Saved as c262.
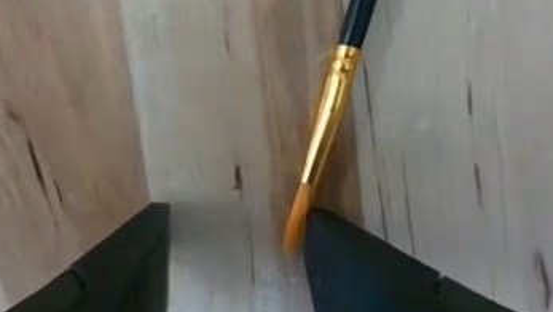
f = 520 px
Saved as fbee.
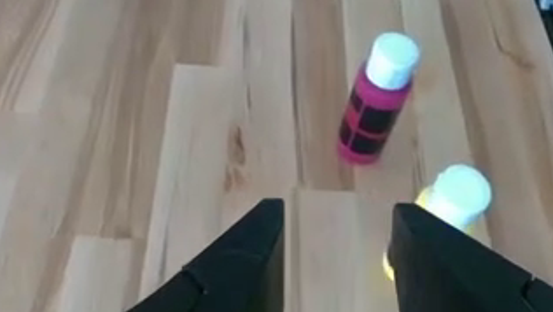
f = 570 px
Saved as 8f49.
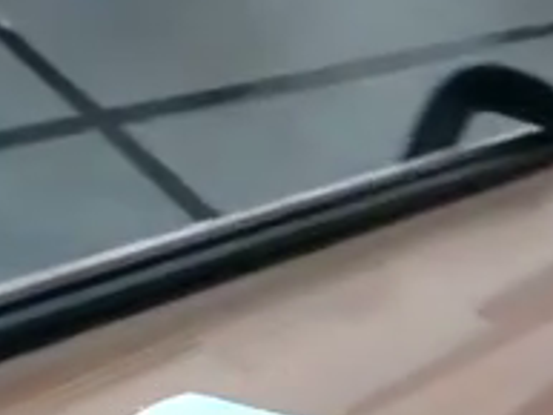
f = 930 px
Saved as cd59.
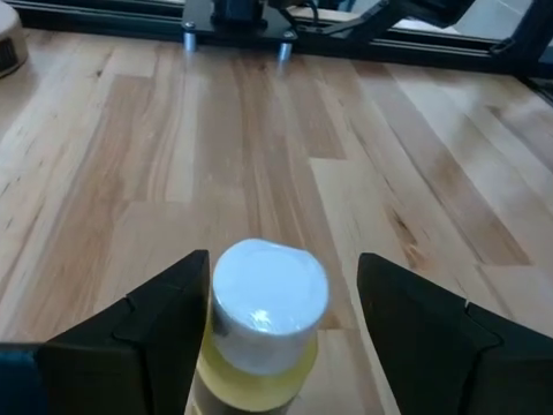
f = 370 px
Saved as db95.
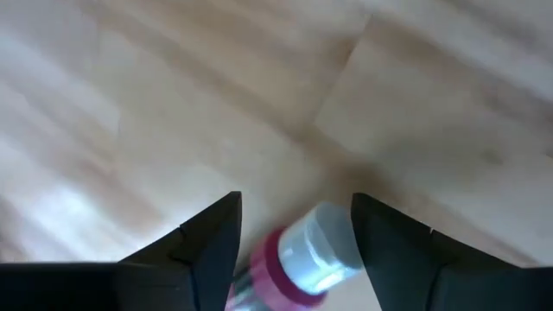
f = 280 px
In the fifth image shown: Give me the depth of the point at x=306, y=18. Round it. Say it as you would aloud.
Nine centimetres

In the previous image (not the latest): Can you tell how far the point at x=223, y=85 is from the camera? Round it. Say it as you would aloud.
Thirty-six centimetres

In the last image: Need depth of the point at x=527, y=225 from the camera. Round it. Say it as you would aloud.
Nine centimetres

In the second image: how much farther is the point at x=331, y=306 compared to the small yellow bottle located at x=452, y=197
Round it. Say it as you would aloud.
Seven centimetres

